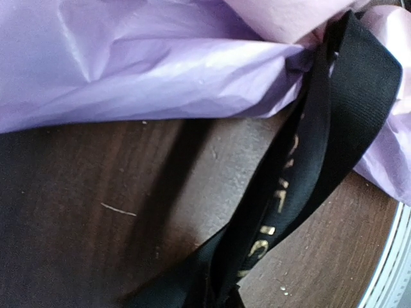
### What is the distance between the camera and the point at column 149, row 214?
about 10.3 centimetres

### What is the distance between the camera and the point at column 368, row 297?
about 15.8 centimetres

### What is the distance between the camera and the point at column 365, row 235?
about 14.8 centimetres

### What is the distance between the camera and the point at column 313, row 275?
about 13.2 centimetres

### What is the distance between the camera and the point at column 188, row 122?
about 10.8 centimetres

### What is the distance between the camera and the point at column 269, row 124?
about 12.0 centimetres

